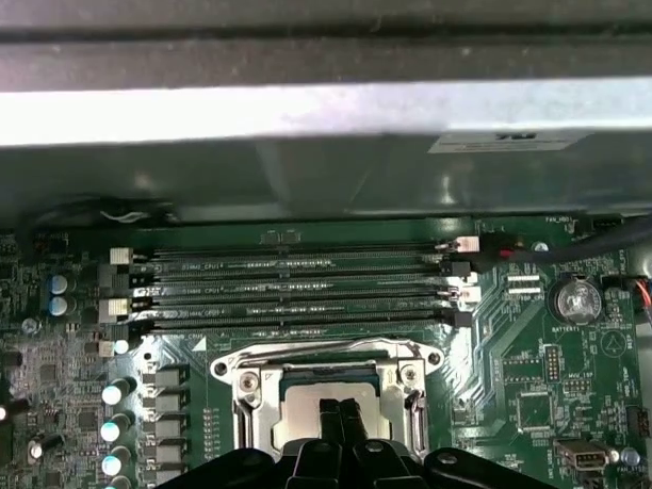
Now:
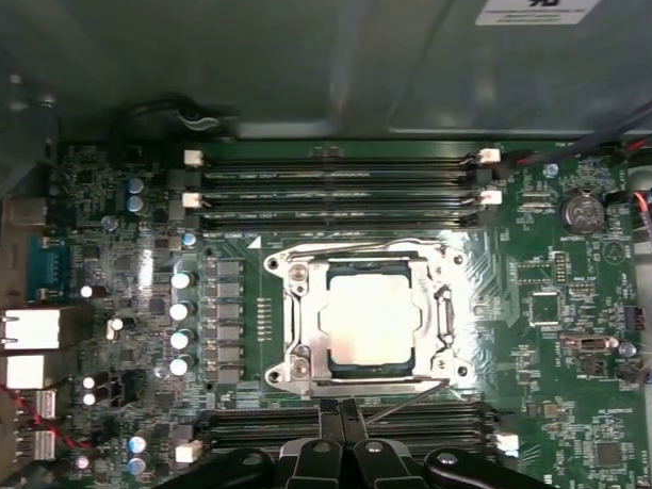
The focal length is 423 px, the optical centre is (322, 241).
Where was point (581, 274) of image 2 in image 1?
[576, 370]
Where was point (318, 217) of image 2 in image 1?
[271, 314]
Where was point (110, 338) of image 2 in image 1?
[33, 460]
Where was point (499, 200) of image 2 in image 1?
[479, 294]
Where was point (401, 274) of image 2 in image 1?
[366, 381]
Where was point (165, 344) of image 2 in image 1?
[97, 466]
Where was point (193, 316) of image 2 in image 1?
[130, 431]
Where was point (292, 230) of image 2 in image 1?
[242, 329]
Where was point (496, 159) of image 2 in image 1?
[475, 248]
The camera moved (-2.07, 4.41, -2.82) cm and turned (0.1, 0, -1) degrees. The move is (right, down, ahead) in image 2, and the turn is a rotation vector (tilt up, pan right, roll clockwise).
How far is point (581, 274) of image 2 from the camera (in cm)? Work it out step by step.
In image 1: (576, 370)
Lens distortion: small
With the camera's turn undone = (576, 370) rotated by (-0.1, 0, 1) degrees = (574, 375)
Disparity in y = 375 - 274 = 101 px
Pixels from centre = 375 - 241 = 134 px
Depth = (focal length × move down - pixels from centre × move ahead) / disparity = (423 × 4.41 - 134 × (-2.82)) / 101 = (1865.43 - (-377.88)) / 101 = 2243.31 / 101 = 22.2 cm
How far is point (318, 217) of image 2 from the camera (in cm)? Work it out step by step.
In image 1: (271, 314)
Lens distortion: small
With the camera's turn undone = (271, 314) rotated by (-0.1, 0, 1) degrees = (270, 314)
Disparity in y = 314 - 217 = 97 px
Pixels from centre = 314 - 241 = 73 px
Depth = (focal length × move down - pixels from centre × move ahead) / disparity = (423 × 4.41 - 73 × (-2.82)) / 97 = (1865.43 - (-205.86)) / 97 = 2071.29 / 97 = 21.4 cm
